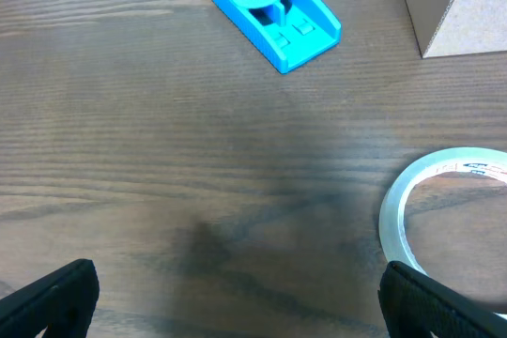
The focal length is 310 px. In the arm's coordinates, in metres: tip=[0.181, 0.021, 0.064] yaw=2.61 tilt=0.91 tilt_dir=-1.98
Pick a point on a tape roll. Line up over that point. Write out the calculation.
Tape roll: pixel (493, 163)
Spot straight below the gripper: (256, 292)
Error right in the picture ≈ 0.130 m
Error up in the picture ≈ 0.063 m
Picture right, in the arm's axes = (cos(yaw), sin(yaw)) = (cos(2.61), sin(2.61)) = (-0.862, 0.507)
Picture up, in the arm's axes = (-sin(yaw), cos(yaw)) = (-0.507, -0.862)
Move = error right × picture right + error up × picture up = 0.130 × (-0.862, 0.507) + 0.063 × (-0.507, -0.862) = (-0.144, 0.012) m
New position = tip + move = (0.181, 0.021) + (-0.144, 0.012) = (0.037, 0.033) m
Distance to move = √((-0.144)² + 0.012²) = 0.144 m
Lined up before moving (within 0.02 m)? 0.144 ≥ 0.02, so no
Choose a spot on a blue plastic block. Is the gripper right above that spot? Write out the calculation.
Blue plastic block: pixel (291, 27)
Spot straight below the gripper: (256, 292)
Error right in the picture ≈ 0.031 m
Error up in the picture ≈ 0.183 m
Picture right, in the arm's axes = (cos(yaw), sin(yaw)) = (cos(2.61), sin(2.61)) = (-0.862, 0.507)
Picture up, in the arm's axes = (-sin(yaw), cos(yaw)) = (-0.507, -0.862)
Move = error right × picture right + error up × picture up = 0.031 × (-0.862, 0.507) + 0.183 × (-0.507, -0.862) = (-0.120, -0.142) m
New position = tip + move = (0.181, 0.021) + (-0.120, -0.142) = (0.061, -0.121) m
Distance to move = √((-0.120)² + (-0.142)²) = 0.186 m
Lined up (within 0.02 m)? 0.186 ≥ 0.02, so no
